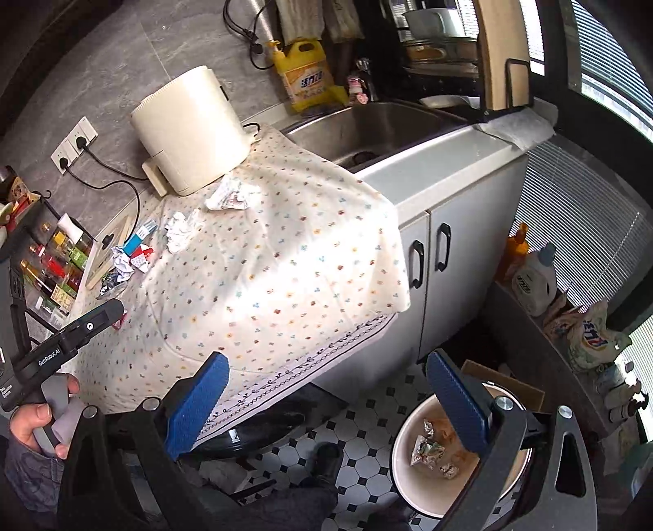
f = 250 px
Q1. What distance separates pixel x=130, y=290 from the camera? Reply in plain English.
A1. The distance between the lens and pixel x=130, y=290 is 0.350 metres.

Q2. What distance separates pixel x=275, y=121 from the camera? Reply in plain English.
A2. The distance between the lens and pixel x=275, y=121 is 0.627 metres.

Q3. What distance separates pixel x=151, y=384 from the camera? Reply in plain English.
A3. The distance between the lens and pixel x=151, y=384 is 0.270 metres.

